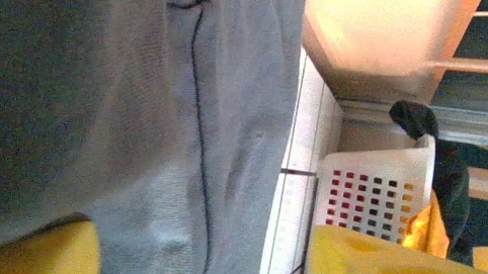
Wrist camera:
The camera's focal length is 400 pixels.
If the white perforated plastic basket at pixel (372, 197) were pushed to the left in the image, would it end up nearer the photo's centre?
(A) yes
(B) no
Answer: A
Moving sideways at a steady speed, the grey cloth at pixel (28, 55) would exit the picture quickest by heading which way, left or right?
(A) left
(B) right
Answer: A
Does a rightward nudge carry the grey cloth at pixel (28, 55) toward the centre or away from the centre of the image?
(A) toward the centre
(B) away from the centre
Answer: A
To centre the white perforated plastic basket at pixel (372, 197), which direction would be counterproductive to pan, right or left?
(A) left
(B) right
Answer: A
